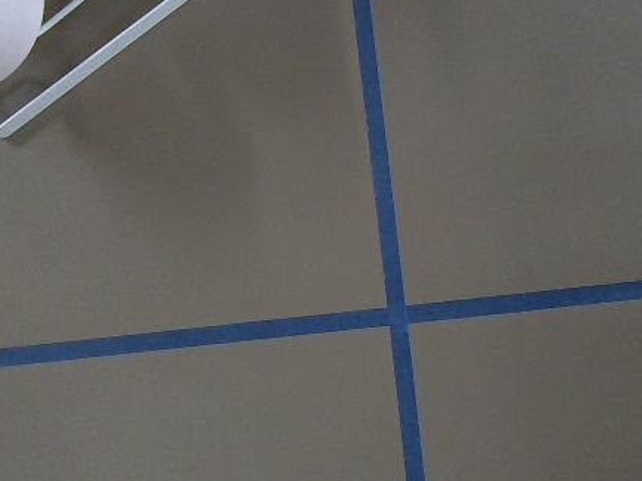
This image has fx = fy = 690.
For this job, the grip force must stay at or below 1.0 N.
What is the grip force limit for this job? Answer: 1.0 N
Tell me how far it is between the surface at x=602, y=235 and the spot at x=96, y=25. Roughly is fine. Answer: 12 inches.
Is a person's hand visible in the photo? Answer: No, none is visible.
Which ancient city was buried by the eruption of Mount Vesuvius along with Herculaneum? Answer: Pompeii
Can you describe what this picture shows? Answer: A plain grey-brown surface is marked with two crossing blue strips, and part of a white object with a rounded shape and thin bars shows in the top left corner.
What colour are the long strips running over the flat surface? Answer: The strips are blue.
